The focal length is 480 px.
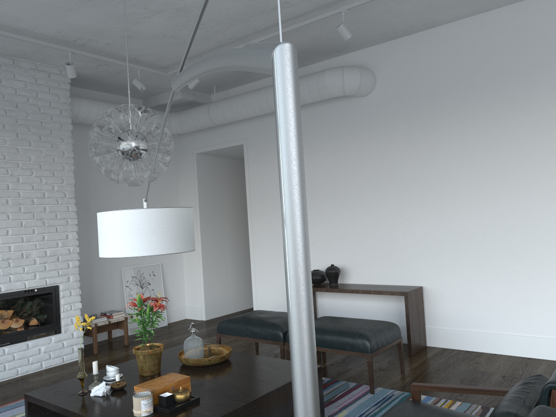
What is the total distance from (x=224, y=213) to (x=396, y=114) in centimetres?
331

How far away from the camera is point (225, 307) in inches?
289

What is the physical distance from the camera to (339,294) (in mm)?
5591

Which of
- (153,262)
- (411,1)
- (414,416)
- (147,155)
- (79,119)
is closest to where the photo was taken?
(414,416)

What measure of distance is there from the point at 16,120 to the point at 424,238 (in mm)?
4344

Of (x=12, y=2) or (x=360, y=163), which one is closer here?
(x=12, y=2)

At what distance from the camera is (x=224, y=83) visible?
6.31 m

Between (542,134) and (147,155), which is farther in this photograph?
(542,134)

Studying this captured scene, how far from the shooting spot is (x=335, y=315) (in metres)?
5.63

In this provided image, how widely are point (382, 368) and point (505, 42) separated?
10.5ft

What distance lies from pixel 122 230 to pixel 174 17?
112 inches

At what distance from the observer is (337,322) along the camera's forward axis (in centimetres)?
413

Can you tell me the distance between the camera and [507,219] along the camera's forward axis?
4461mm

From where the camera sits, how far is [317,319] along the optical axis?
4345 mm

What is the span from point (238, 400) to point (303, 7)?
10.6 ft

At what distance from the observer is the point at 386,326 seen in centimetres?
402

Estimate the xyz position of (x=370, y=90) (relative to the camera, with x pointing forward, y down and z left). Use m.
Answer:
(5.24, -1.28, -1.00)

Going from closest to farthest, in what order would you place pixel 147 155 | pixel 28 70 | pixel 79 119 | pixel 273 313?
1. pixel 147 155
2. pixel 273 313
3. pixel 28 70
4. pixel 79 119

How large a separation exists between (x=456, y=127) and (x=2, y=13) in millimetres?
4168

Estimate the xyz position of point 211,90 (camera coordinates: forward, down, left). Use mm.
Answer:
(6606, -1620, 913)

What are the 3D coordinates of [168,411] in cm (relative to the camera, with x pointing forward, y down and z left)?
(252, 106, 58)

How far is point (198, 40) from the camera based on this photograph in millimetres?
4816

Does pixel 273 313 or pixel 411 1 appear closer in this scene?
pixel 411 1
